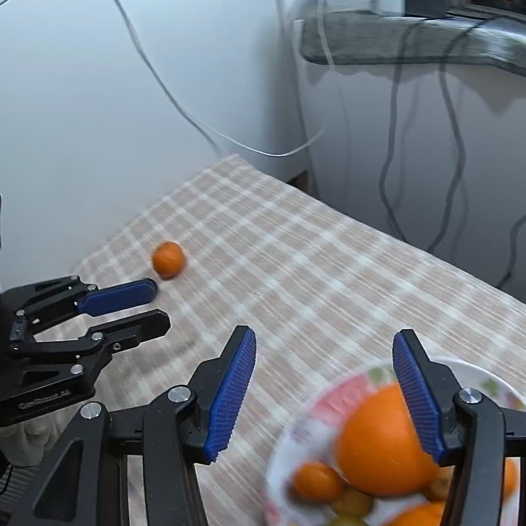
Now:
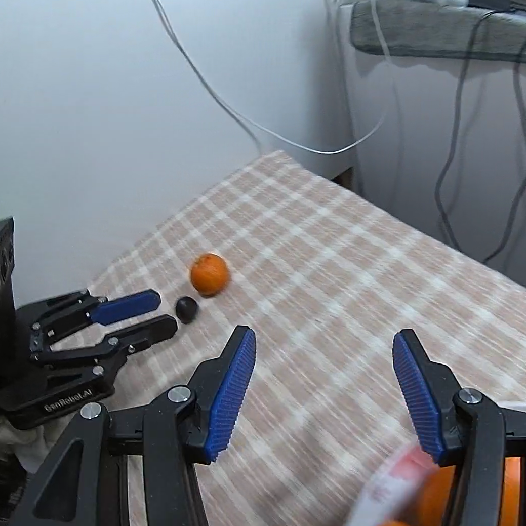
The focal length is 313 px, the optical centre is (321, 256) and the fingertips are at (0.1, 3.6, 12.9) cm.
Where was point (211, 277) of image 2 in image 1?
[168, 261]
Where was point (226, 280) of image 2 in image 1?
[182, 264]
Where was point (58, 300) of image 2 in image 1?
[47, 285]
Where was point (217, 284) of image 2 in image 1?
[174, 267]
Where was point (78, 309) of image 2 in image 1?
[66, 296]
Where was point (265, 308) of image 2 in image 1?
[214, 286]
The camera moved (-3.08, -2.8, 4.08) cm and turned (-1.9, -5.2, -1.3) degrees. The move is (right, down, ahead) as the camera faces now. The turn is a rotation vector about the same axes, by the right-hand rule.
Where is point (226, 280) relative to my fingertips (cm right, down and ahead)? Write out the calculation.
Same point in image 1: (182, 264)
Lens distortion: small
Corrected for the turn = (182, 264) rotated by (1.9, 5.2, 1.3) degrees = (215, 251)
Disparity in y = 251 - 280 = -29 px
Pixels from centre = 251 - 256 = -5 px
Depth = (focal length * move down - pixels from centre * move ahead) / disparity = (313 * (-2.8) - (-5) * 4.08) / (-29) = (-876.4 - (-20.4)) / (-29) = -856 / (-29) = 29.5 cm
Right of the camera ≈ -9.3 cm
Down from the camera ≈ 2.4 cm
Offset = (right, down, depth) - fingertips = (-9.3, 2.4, 29.5) - (0.1, 3.6, 12.9) = (-9.4, -1.2, 16.6) cm
Between the fingers? no
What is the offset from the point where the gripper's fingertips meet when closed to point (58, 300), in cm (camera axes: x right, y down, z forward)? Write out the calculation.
Same point in image 1: (47, 285)
Lens distortion: too large to triangulate
Depth ≈ 18.8 cm
Right of the camera ≈ -21.8 cm
Down from the camera ≈ 3.7 cm
Offset = (right, down, depth) - fingertips = (-21.8, 3.7, 18.8) - (0.1, 3.6, 12.9) = (-21.9, 0.1, 5.9) cm
Between the fingers? no
